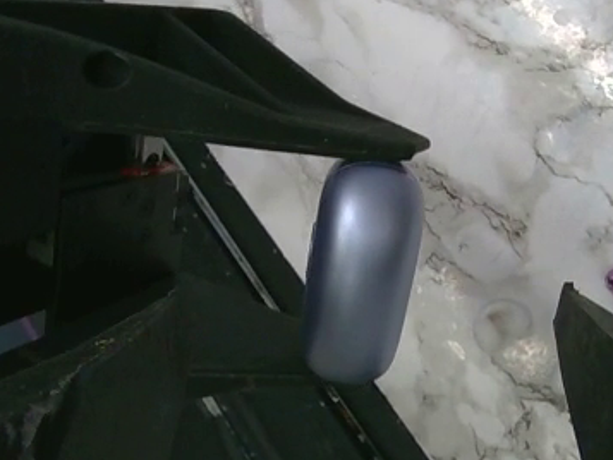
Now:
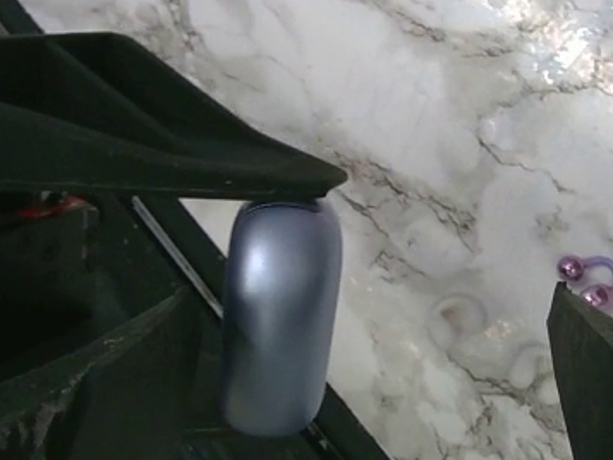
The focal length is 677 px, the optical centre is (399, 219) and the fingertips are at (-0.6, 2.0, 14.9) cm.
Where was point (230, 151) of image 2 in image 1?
[326, 115]
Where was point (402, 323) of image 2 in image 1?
[448, 324]
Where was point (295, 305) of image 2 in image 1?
[380, 259]
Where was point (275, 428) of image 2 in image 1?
[352, 377]
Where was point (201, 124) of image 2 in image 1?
[298, 93]
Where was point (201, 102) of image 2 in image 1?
[299, 74]
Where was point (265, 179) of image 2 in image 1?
[358, 139]
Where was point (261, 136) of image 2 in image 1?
[352, 106]
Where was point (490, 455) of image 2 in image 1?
[526, 459]
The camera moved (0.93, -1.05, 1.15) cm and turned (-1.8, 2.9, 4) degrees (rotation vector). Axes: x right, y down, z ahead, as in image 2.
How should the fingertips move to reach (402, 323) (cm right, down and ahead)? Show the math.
Match in image 1: (448, 324)
Lens distortion: small
With the camera's turn undone = (448, 324) rotated by (1.8, -2.9, -4) degrees = (420, 300)
Shift in y = 300 - 323 = -23 px
Pixels from centre = 300 - 219 = 81 px
Depth = (focal length * move down - pixels from centre * move ahead) / shift = (677 * (-1.05) - 81 * 1.15) / (-23) = (-710.85 - 93.15) / (-23) = -804 / (-23) = 35.0 cm
Right of the camera = (x - centre x) * depth / focal length = (402 - 399) * 35.0 / 677 = 0.2 cm
Down from the camera = (y - centre y) * depth / focal length = (323 - 219) * 35.0 / 677 = 5.4 cm
From the fingertips = (right, down, depth) - fingertips = (0.2, 5.4, 35.0) - (-0.6, 2.0, 14.9) = (0.8, 3.4, 20.1) cm
Between the fingers? no
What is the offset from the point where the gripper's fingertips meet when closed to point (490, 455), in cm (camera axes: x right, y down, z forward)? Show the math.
Match in image 1: (526, 459)
Lens distortion: small
With the camera's turn undone = (526, 459) rotated by (1.8, -2.9, -4) degrees = (505, 425)
Shift in y = 425 - 455 = -30 px
Pixels from centre = 425 - 219 = 206 px
Depth = (focal length * move down - pixels from centre * move ahead) / shift = (677 * (-1.05) - 206 * 1.15) / (-30) = (-710.85 - 236.9) / (-30) = -947.75 / (-30) = 31.6 cm
Right of the camera = (x - centre x) * depth / focal length = (490 - 399) * 31.6 / 677 = 4.2 cm
Down from the camera = (y - centre y) * depth / focal length = (455 - 219) * 31.6 / 677 = 11.0 cm
From the fingertips = (right, down, depth) - fingertips = (4.2, 11.0, 31.6) - (-0.6, 2.0, 14.9) = (4.8, 9.0, 16.7) cm
Between the fingers? no
